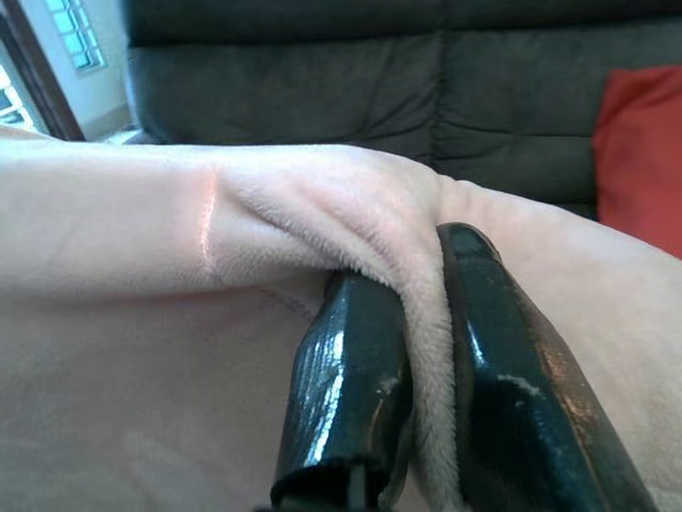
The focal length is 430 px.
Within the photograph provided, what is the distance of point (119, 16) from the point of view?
92.9cm

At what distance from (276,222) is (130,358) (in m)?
0.058

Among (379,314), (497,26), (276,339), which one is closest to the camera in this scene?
(379,314)

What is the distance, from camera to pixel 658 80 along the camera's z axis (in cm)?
80.7

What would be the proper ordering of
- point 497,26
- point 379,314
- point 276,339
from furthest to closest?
point 497,26 > point 276,339 > point 379,314

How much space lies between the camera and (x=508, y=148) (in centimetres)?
87.0

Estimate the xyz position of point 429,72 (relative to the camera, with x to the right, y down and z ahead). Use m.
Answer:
(0.181, -0.353, 0.870)

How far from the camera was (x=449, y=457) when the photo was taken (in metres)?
0.058

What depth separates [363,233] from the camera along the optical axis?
2.69 inches

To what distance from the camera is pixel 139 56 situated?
3.119ft

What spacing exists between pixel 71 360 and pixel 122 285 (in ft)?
0.106

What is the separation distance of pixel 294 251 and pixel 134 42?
1079mm

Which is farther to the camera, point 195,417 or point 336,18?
point 336,18

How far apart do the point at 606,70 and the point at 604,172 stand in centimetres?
20.6

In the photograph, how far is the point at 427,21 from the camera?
0.845 m

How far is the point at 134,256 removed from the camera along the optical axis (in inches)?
3.38

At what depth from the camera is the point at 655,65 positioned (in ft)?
2.690

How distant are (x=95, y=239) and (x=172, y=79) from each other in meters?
0.961

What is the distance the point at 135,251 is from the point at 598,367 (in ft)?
0.298

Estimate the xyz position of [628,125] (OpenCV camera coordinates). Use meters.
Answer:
(0.532, -0.225, 0.794)

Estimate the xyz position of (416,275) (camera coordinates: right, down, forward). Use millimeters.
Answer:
(11, 4, 65)

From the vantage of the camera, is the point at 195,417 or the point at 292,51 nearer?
the point at 195,417

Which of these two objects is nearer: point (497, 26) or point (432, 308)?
point (432, 308)
